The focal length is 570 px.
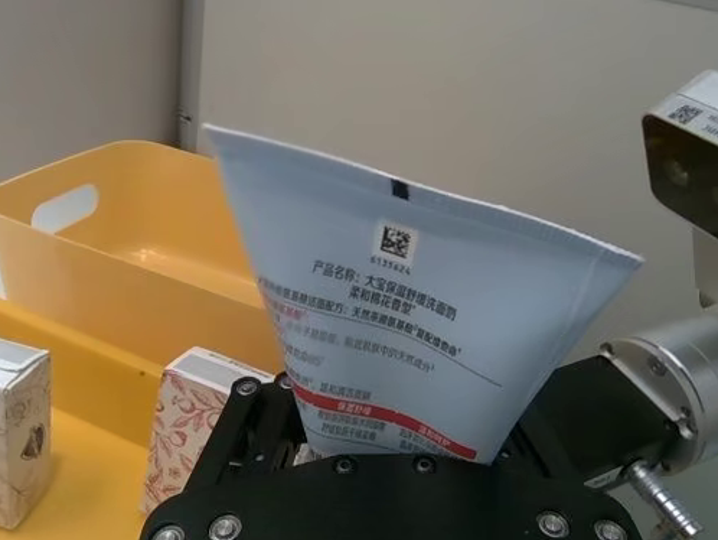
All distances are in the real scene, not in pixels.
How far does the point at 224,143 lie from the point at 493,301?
55 mm

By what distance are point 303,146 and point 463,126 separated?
0.649ft

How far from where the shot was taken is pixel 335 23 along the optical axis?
0.621 m

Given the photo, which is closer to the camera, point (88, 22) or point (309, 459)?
point (309, 459)

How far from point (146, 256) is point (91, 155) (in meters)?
0.109

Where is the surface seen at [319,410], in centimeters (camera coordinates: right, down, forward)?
(-0.9, 3.2, 13.0)

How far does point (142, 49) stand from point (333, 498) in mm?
695

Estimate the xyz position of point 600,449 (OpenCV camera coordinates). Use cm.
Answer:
(8.2, 6.1, 19.4)

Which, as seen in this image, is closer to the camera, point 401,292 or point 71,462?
point 401,292

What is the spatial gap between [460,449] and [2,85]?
0.572m

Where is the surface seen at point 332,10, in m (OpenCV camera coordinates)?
(-0.029, -0.283, 0.617)

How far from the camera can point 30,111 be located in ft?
1.853

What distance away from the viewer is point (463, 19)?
57.7 cm

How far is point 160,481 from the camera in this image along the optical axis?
310mm

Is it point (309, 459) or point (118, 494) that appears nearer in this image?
point (309, 459)

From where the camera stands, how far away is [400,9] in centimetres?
59.3

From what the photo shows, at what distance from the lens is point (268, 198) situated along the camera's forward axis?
0.325 ft

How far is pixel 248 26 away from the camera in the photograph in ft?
2.154

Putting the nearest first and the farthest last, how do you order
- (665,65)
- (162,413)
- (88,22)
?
(162,413), (665,65), (88,22)

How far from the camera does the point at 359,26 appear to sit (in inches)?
24.18

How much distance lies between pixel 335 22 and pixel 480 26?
6.26 inches

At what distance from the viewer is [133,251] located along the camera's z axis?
0.534 meters

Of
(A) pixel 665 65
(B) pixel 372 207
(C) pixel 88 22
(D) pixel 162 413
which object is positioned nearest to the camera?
(B) pixel 372 207
